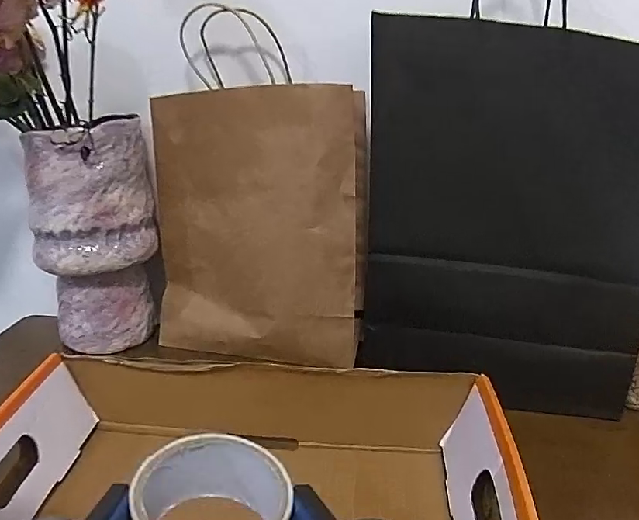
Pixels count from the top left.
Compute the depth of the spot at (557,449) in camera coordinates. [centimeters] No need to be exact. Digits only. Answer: 43
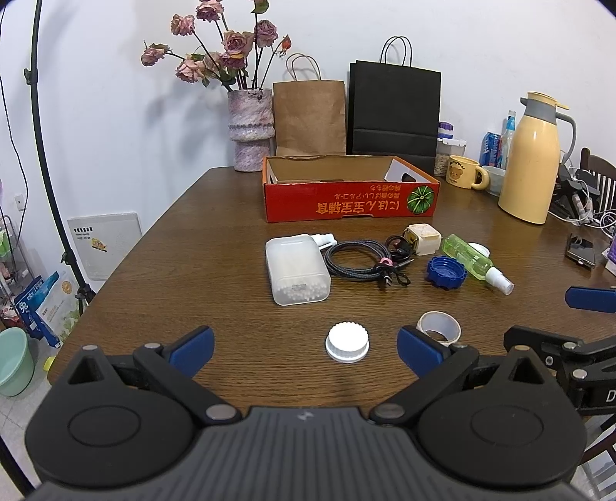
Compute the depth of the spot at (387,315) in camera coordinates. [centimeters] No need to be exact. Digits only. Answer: 30
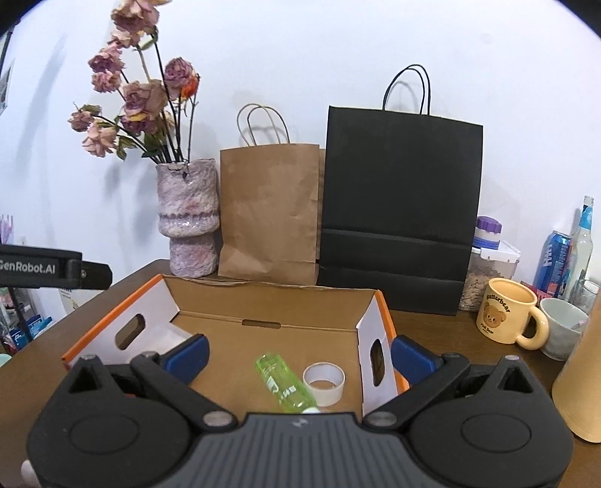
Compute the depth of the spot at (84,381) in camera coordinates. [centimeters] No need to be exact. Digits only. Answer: 6
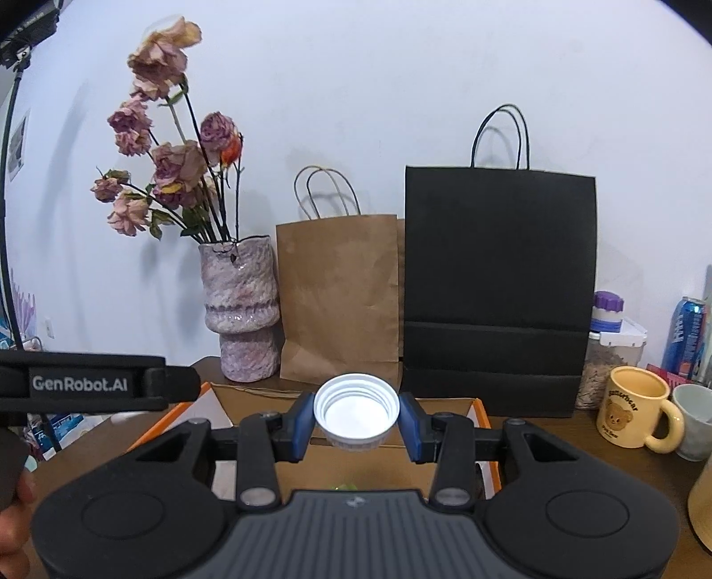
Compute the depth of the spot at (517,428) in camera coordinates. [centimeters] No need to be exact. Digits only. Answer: 8
